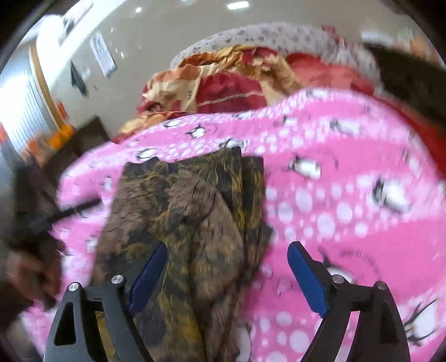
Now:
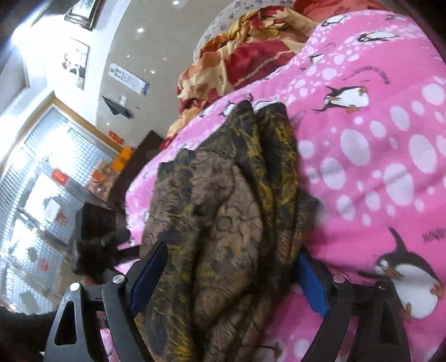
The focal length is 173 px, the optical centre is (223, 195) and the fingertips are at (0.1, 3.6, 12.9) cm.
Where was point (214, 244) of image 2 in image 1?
[202, 247]
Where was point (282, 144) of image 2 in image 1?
[256, 187]
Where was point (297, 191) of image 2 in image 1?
[260, 220]
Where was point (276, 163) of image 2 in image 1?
[248, 198]
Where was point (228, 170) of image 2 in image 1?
[211, 194]
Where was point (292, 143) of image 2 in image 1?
[262, 188]
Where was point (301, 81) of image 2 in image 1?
[273, 138]
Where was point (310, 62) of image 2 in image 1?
[283, 122]
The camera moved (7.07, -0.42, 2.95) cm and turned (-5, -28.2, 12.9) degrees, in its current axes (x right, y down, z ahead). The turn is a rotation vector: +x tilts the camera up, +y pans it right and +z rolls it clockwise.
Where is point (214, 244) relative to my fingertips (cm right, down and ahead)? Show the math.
In image 1: (202, 247)
Lens distortion: small
Without the rotation = (202, 247) rotated by (5, 28.2, -12.9) degrees = (301, 228)
Shift in x = 301 - 214 = 87 px
Pixels from centre = 301 - 223 = 78 px
Depth = (focal length × move right - pixels from centre × move ahead) / shift = (173 × 7.07 - 78 × 2.95) / 87 = (1223.11 - 230.1) / 87 = 993.01 / 87 = 11.4 cm
Right of the camera = (x - centre x) × depth / focal length = (214 - 223) × 11.4 / 173 = -0.6 cm
Down from the camera = (y - centre y) × depth / focal length = (244 - 195) × 11.4 / 173 = 3.2 cm
Offset = (right, down, depth) - fingertips = (-0.6, 3.2, 11.4) - (0.1, 3.6, 12.9) = (-0.7, -0.4, -1.5) cm
Between the fingers? yes
